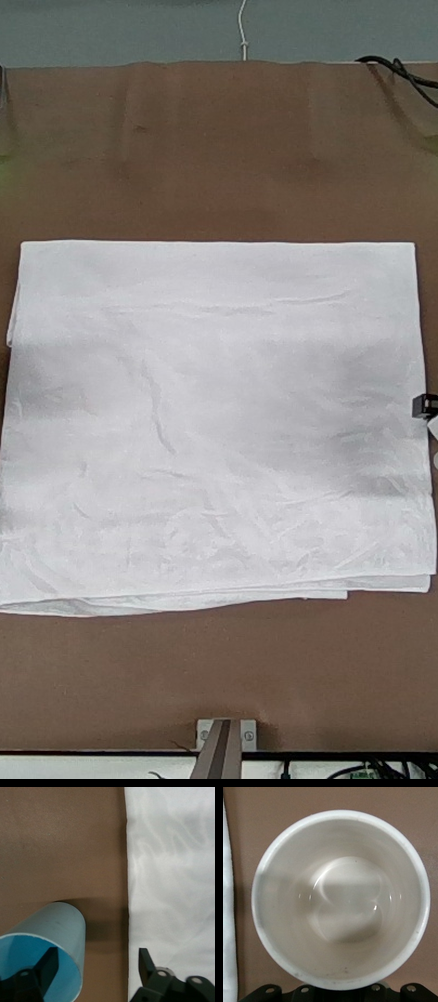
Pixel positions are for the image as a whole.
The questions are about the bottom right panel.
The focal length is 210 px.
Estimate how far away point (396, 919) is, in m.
0.176
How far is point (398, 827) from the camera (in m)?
0.209
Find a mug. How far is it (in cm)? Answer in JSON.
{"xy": [341, 901], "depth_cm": 19.3}
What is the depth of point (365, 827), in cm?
11.2
